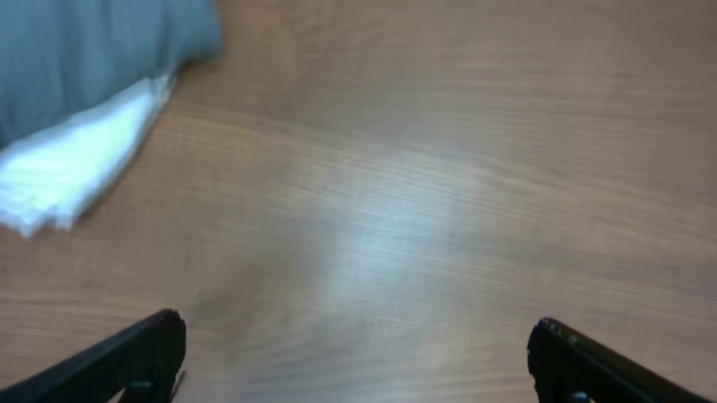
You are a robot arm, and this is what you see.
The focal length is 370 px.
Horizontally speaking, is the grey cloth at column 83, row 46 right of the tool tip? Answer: no
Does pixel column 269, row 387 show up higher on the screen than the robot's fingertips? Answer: No.
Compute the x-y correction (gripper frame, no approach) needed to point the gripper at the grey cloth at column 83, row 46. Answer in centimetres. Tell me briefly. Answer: Go 18.9 cm left and 6.0 cm up.
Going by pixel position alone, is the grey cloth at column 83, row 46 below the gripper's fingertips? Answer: No.
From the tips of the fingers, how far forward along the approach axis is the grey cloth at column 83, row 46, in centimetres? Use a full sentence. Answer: Ignoring sideways offset, the grey cloth at column 83, row 46 is ahead of the fingertips along the tool axis by 19.8 cm.
